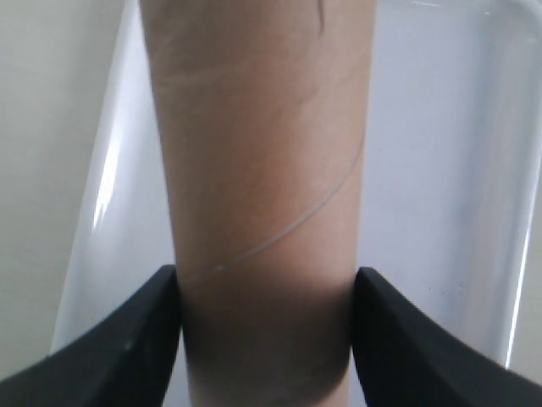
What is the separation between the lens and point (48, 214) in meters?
0.207

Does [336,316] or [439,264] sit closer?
[336,316]

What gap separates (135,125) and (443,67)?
0.148m

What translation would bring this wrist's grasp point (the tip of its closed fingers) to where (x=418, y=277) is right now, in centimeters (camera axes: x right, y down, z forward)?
(6.7, 0.9, 6.6)

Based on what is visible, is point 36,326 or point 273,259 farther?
point 36,326

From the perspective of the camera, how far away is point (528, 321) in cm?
18.2

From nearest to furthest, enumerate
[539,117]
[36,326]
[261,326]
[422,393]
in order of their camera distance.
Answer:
[422,393] → [261,326] → [539,117] → [36,326]

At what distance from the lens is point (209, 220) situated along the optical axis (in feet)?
0.274

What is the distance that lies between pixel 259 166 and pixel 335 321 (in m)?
0.045

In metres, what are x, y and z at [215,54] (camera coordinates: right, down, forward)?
(-0.009, -0.022, 0.071)

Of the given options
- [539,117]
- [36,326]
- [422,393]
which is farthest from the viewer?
[36,326]

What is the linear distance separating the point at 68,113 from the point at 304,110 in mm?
174

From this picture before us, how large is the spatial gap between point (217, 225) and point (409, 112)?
0.139 m

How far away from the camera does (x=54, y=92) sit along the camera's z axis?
212 millimetres

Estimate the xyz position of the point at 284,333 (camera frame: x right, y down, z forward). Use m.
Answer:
(0.003, 0.032, 0.092)

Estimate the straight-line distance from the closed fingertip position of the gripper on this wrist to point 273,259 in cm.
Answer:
3.9

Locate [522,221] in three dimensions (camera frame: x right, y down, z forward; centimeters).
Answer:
(11.0, 1.6, 18.3)

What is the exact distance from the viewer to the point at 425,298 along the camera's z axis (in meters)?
0.185

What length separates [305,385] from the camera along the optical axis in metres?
0.099

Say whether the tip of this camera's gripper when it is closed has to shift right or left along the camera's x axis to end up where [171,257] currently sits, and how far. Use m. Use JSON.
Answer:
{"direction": "left", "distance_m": 0.046}

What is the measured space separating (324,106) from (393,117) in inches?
4.98

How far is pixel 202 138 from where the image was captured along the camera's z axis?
77mm

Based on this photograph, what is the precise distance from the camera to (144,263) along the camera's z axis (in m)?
0.199

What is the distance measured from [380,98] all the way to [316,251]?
12.8 cm

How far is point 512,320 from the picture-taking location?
18.1 cm

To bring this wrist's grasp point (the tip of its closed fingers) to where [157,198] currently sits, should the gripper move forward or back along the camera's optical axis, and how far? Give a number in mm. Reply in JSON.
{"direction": "forward", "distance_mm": 81}
